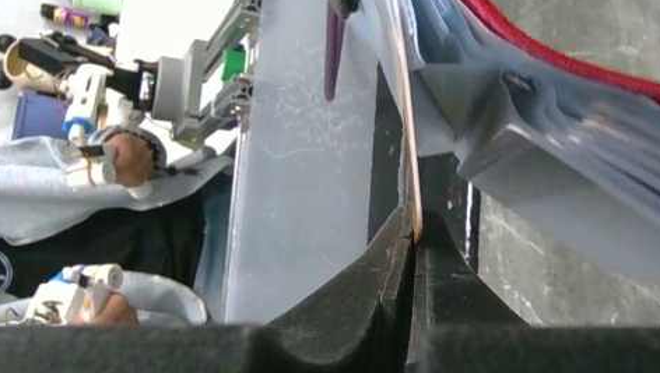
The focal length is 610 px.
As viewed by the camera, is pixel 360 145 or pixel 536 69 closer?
pixel 536 69

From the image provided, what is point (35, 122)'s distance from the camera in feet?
7.813

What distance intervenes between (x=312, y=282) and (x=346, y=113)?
0.464ft

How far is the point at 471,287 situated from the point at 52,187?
0.992 metres

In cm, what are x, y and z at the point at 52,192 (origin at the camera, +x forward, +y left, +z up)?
(99.1, 40.5, -0.6)

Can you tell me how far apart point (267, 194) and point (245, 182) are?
0.115 meters

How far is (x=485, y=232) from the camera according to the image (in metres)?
0.294

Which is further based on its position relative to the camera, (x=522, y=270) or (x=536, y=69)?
(x=522, y=270)

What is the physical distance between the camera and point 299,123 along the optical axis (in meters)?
0.595

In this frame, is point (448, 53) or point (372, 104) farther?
point (372, 104)

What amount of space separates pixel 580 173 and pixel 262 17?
74.7 cm

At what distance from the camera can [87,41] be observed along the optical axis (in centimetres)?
260.6

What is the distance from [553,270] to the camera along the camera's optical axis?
0.246m

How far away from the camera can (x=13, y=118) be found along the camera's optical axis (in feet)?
8.516

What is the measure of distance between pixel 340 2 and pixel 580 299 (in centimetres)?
15.6

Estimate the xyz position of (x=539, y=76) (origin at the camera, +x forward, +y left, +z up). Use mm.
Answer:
(95, -34, 18)

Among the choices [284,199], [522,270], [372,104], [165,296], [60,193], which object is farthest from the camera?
[165,296]

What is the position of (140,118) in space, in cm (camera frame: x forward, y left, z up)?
(110.7, 31.7, 12.0)

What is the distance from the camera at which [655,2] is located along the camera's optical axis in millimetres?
205

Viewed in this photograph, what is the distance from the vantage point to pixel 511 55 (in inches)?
3.83

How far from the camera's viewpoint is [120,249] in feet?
3.494

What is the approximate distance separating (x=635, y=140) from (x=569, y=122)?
0.035 ft

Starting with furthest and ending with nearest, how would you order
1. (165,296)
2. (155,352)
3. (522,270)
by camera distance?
(165,296) > (522,270) > (155,352)
